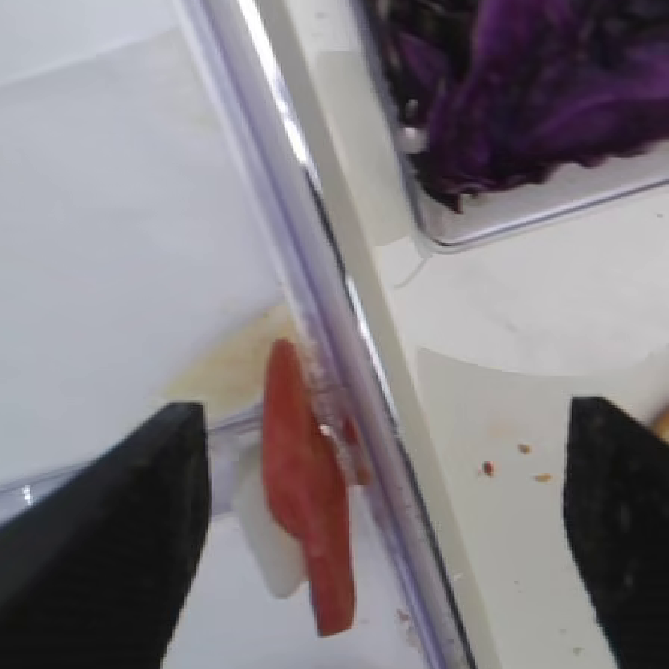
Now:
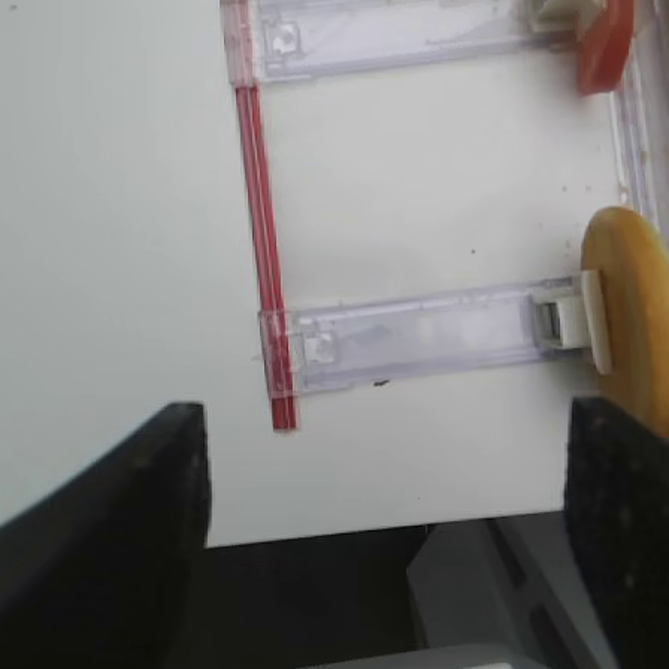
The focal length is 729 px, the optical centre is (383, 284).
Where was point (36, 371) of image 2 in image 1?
out of view
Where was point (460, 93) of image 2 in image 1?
hidden
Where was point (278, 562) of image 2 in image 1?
hidden
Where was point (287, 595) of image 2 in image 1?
hidden
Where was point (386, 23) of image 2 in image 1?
hidden
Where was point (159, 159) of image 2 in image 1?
out of view
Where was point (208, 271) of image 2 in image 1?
out of view
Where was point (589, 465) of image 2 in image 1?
on the gripper
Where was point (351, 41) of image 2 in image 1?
hidden
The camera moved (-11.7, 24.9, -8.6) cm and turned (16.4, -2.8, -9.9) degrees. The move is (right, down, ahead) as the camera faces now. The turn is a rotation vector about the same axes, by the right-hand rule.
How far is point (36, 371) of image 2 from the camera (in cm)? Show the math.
Same point in image 1: out of view, so can't triangulate
Depth by eye ≈ 32.9 cm
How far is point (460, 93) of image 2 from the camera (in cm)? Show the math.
Same point in image 1: hidden, so can't triangulate
Depth by eye ≈ 32.7 cm
